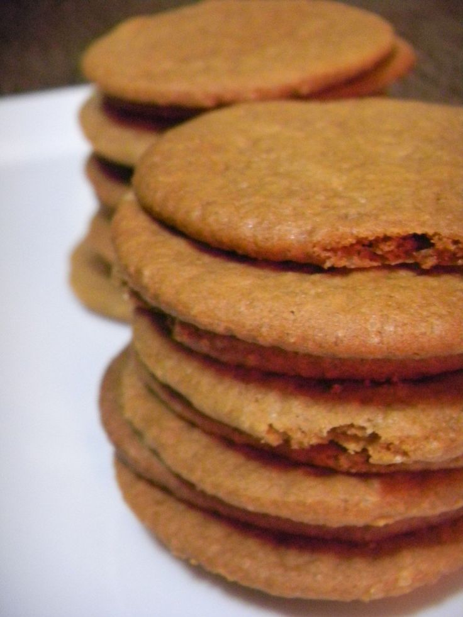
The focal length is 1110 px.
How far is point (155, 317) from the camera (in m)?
0.176
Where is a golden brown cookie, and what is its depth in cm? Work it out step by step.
Location: (375, 75)
Edges: (316, 99), (414, 53)
Apparent size = √((414 - 316)² + (99 - 53)²) = 108 px
Real size ≈ 2.2 cm
Distance from the camera = focal length × real size / apparent size = 1110 × 2.2 / 108 = 22.6 cm
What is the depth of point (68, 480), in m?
0.188
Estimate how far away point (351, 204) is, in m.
0.161
